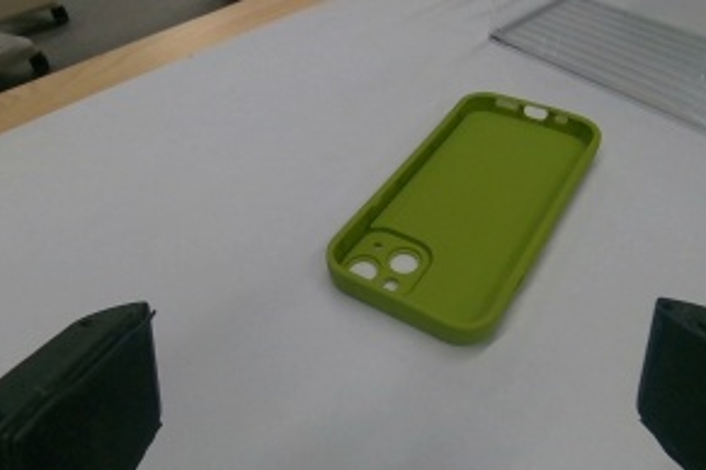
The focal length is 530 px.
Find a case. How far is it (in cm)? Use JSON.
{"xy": [467, 228], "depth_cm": 24.0}
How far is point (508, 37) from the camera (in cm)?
34.6
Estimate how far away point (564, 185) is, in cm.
24.6
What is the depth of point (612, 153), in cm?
26.8
